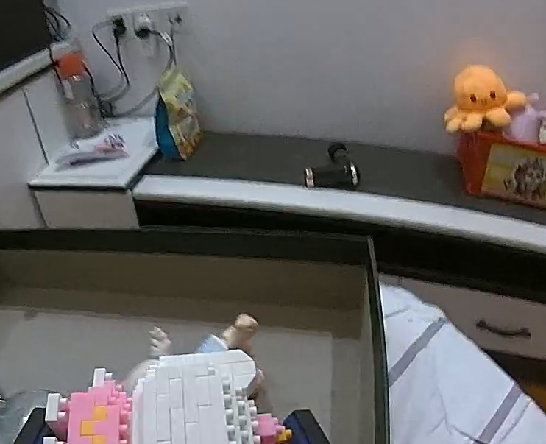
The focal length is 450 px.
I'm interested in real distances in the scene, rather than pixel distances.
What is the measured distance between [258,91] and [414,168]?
1.523 ft

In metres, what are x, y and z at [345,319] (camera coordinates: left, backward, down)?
(-0.046, -0.274, 0.058)

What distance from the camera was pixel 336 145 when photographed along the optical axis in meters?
1.16

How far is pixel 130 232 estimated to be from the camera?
27.3 cm

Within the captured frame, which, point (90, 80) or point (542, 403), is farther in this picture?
point (90, 80)

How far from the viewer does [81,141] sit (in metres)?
1.21

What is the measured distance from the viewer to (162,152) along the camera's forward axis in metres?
1.18

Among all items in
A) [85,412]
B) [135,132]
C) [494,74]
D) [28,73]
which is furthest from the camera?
[135,132]

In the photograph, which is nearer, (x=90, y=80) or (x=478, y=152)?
(x=478, y=152)

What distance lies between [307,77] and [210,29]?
28.8 cm

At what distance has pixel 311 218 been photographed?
38.60 inches

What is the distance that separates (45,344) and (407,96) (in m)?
1.12

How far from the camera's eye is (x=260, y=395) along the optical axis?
23.4 centimetres

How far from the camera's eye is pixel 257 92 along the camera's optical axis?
124.3 centimetres

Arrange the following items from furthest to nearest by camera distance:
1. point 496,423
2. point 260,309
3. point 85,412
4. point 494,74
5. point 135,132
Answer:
point 135,132 > point 494,74 > point 260,309 > point 496,423 > point 85,412

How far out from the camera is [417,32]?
3.493 ft

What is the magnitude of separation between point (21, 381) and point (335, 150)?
997 millimetres

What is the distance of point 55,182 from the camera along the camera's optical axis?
1056 mm

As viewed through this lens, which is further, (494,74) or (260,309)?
(494,74)

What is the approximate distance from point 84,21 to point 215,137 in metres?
0.53

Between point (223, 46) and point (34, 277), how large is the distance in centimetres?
103.3

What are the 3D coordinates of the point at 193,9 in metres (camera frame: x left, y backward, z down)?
(0.184, -1.135, -0.587)

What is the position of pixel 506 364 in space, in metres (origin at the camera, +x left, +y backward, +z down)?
(-0.640, -1.054, 0.333)
